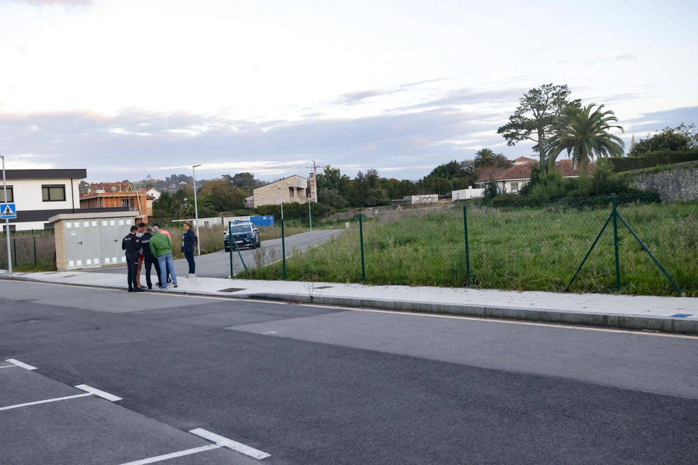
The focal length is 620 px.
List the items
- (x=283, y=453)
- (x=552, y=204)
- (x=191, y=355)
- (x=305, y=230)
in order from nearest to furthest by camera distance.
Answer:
(x=283, y=453) < (x=191, y=355) < (x=552, y=204) < (x=305, y=230)

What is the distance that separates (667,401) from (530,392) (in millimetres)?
1154

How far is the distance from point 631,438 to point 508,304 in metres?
5.97

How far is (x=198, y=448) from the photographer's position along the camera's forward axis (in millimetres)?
4770

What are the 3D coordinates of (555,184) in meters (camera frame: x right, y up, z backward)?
(15.13, 3.51, -45.25)

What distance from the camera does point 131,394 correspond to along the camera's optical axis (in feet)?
21.0

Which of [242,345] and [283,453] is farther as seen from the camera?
[242,345]

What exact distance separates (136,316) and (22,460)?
7887mm

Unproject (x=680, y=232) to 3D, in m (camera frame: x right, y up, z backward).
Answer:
(6.40, 0.01, -11.89)

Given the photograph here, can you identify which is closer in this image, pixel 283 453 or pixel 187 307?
pixel 283 453

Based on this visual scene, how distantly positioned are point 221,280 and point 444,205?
11040 mm

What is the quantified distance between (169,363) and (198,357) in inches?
16.6

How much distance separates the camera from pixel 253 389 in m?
6.39

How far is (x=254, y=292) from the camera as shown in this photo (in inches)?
590

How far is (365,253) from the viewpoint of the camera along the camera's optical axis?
1744 cm

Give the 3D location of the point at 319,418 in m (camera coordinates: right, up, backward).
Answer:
(-0.26, -1.62, -5.35)

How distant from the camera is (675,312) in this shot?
871 cm

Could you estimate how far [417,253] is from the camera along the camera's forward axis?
15.7 meters

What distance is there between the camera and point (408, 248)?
16109mm

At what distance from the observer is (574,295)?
10.8 m

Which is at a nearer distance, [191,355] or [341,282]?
[191,355]

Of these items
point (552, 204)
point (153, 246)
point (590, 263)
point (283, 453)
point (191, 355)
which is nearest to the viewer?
point (283, 453)

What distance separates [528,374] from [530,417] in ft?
4.58
